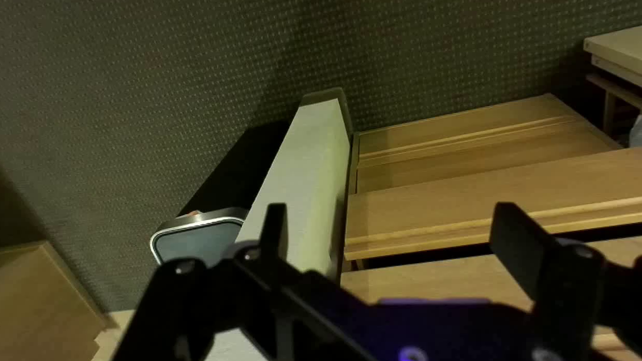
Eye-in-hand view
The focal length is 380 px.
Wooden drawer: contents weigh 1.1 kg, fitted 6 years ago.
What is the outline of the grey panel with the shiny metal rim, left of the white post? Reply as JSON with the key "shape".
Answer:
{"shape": "rounded rectangle"}
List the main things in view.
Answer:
Wooden drawers, white panel, metal-rimmed object, patterned dark surface, black gripper
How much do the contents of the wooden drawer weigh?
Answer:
The contents of the wooden drawer weigh 1.1 kg.
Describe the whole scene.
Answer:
A tilted view shows light wooden furniture with drawers, one of them pulled open, beside a tall white panel. A patterned dark surface fills the background, and a grey object with a shiny rim sits to the left of the panel. The black gripper fingers reach in from the bottom of the picture.
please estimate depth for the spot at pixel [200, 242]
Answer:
The camera is separated from the spot at pixel [200, 242] by 0.85 m.
